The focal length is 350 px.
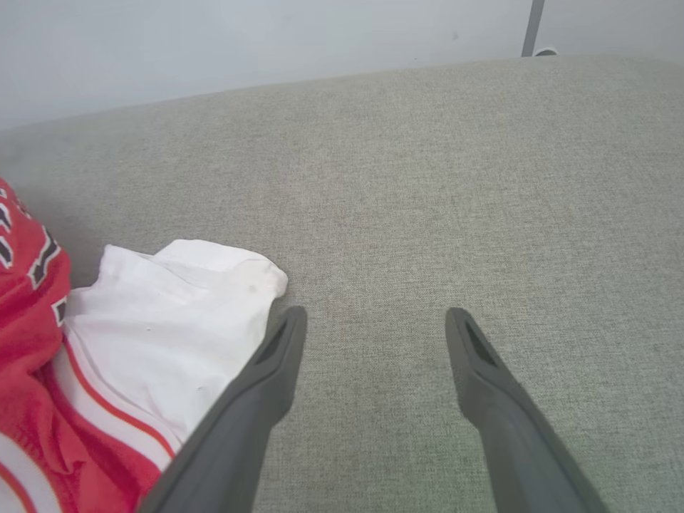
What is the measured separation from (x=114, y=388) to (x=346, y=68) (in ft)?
1.585

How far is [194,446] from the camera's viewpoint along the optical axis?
0.064 meters

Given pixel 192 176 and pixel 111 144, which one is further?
pixel 111 144

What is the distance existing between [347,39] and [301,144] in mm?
290

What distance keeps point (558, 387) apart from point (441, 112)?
0.220 m

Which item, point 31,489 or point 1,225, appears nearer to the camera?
point 31,489

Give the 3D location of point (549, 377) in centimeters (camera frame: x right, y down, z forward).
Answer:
(9.9, 5.8, 15.9)

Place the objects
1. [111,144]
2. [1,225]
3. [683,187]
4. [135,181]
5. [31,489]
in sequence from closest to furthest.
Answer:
[31,489] → [1,225] → [683,187] → [135,181] → [111,144]

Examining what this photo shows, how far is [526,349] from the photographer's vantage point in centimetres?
16.7

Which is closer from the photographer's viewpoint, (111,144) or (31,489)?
(31,489)

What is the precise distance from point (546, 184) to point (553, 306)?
0.091 meters

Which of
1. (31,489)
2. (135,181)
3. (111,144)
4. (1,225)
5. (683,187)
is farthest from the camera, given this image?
(111,144)

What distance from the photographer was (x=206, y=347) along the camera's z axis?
0.181m

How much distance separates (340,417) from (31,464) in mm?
139

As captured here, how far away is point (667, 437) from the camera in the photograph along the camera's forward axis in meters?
0.138

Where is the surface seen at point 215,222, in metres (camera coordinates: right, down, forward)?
(-0.084, -0.022, 0.242)

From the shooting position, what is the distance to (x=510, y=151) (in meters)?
0.243

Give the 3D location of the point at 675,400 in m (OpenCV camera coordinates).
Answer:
(0.154, 0.067, 0.145)

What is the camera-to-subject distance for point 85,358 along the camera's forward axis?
7.39 inches

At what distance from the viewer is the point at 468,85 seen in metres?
0.304

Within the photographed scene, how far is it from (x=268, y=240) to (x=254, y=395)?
0.159 m

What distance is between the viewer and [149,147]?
30.8cm

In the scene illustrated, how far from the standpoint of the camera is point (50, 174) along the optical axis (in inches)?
12.32
